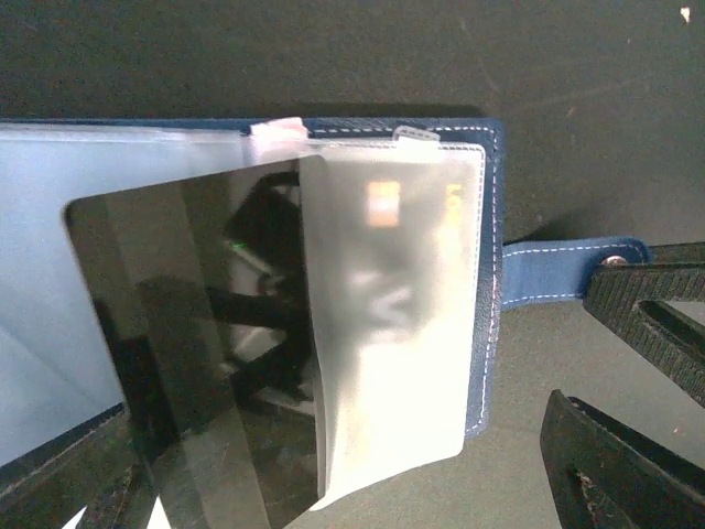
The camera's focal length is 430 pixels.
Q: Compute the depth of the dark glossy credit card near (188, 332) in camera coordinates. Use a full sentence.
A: The dark glossy credit card near (188, 332) lies at roughly 3.4 inches from the camera.
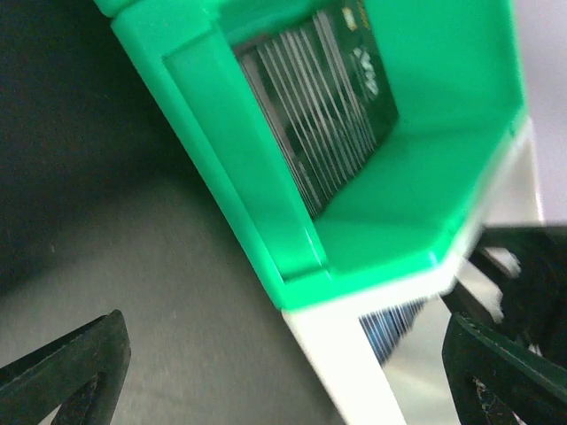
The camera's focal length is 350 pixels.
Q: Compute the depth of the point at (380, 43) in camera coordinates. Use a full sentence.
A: The point at (380, 43) lies at roughly 9.1 inches from the camera.
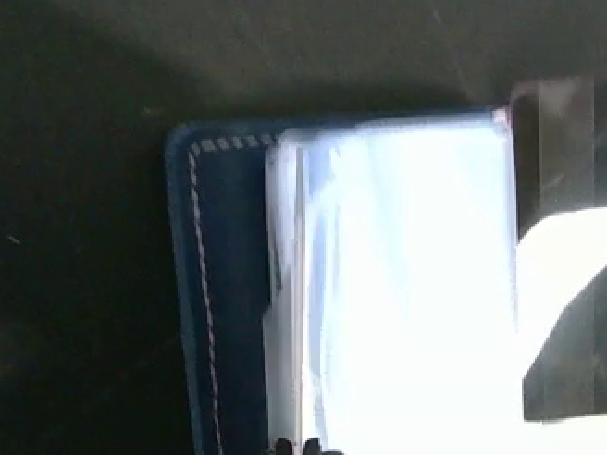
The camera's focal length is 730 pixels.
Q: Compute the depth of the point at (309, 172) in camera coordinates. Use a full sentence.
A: The point at (309, 172) lies at roughly 4.8 inches from the camera.
